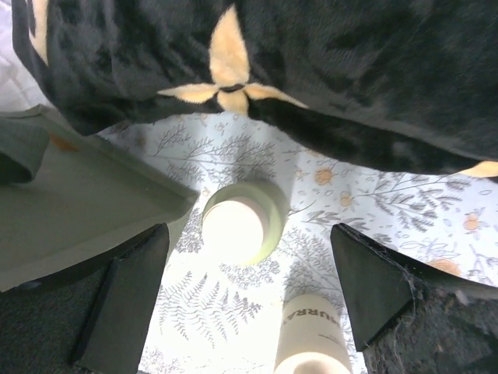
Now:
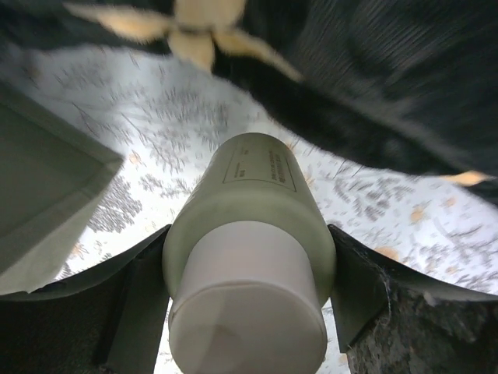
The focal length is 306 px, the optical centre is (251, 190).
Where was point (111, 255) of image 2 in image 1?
[192, 272]
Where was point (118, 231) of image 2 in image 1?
[196, 251]
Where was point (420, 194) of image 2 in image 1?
[470, 201]
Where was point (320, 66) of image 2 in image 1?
[308, 92]
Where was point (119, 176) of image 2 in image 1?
[196, 207]
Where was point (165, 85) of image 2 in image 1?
[225, 136]
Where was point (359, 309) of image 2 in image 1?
on the gripper
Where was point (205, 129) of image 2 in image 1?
[257, 164]
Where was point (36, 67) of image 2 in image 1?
[143, 137]
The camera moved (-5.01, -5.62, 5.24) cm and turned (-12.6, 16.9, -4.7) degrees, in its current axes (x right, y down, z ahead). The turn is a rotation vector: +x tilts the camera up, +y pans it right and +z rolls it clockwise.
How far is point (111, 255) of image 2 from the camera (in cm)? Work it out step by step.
In image 1: (192, 272)
Lens distortion: small
With the camera's turn undone = (192, 272) rotated by (12.6, -16.9, 4.7) degrees = (89, 198)
Disparity in y = 198 - 255 = -57 px
Pixels from centre = 198 - 190 = 8 px
Depth = (focal length * move down - pixels from centre * move ahead) / disparity = (306 * (-5.62) - 8 * 5.24) / (-57) = (-1719.72 - 41.92) / (-57) = -1761.64 / (-57) = 30.9 cm
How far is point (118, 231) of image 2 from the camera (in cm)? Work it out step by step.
In image 1: (196, 251)
Lens distortion: small
With the camera's turn undone = (196, 251) rotated by (12.6, -16.9, 4.7) degrees = (94, 176)
Disparity in y = 176 - 231 = -55 px
Pixels from centre = 176 - 190 = -14 px
Depth = (focal length * move down - pixels from centre * move ahead) / disparity = (306 * (-5.62) - (-14) * 5.24) / (-55) = (-1719.72 - (-73.36)) / (-55) = -1646.36 / (-55) = 29.9 cm
